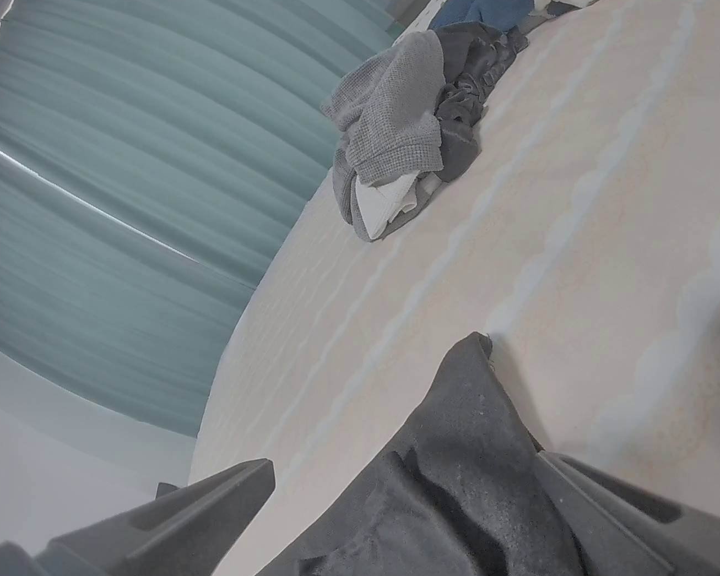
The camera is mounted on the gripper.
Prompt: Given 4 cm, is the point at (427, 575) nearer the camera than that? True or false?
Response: false

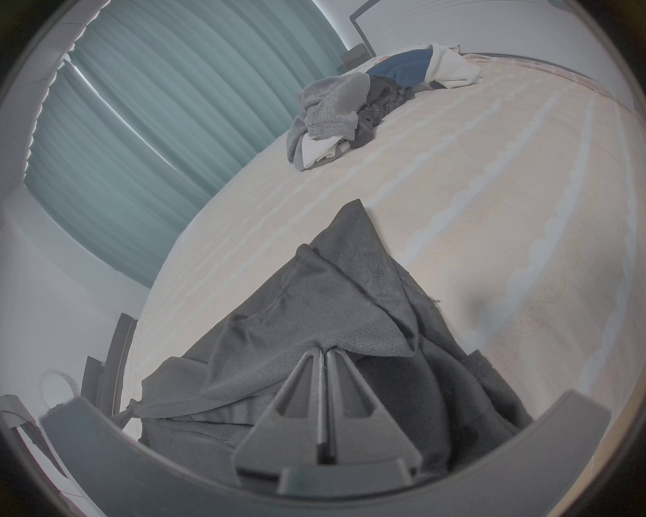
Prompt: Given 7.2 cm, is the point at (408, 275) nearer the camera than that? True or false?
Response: false

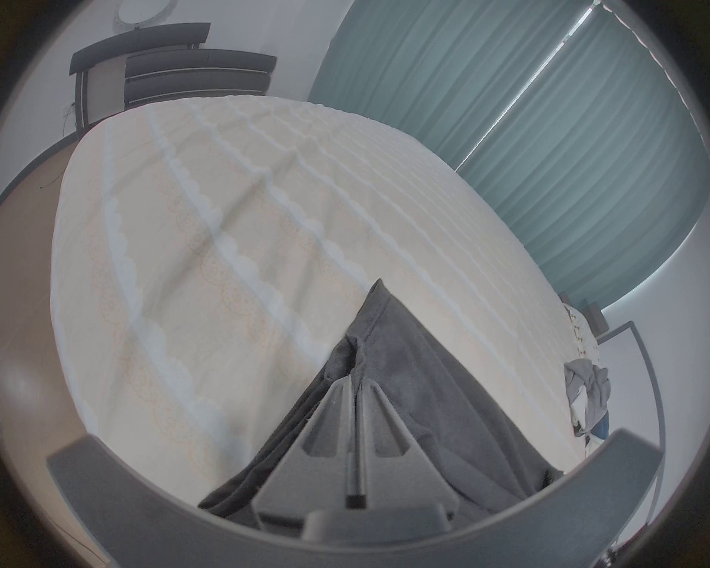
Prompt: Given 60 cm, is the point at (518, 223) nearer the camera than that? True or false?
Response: false

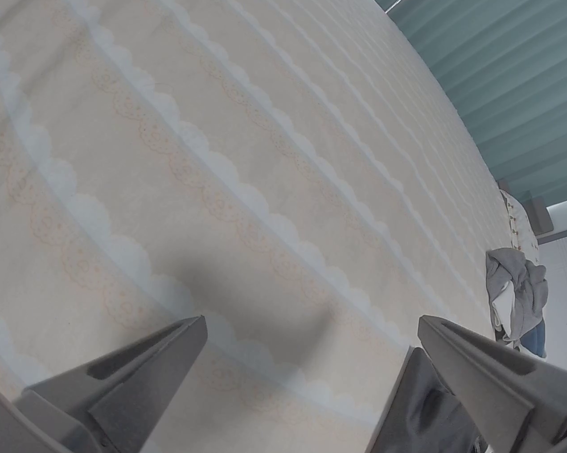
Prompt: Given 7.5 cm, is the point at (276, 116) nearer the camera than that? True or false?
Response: false

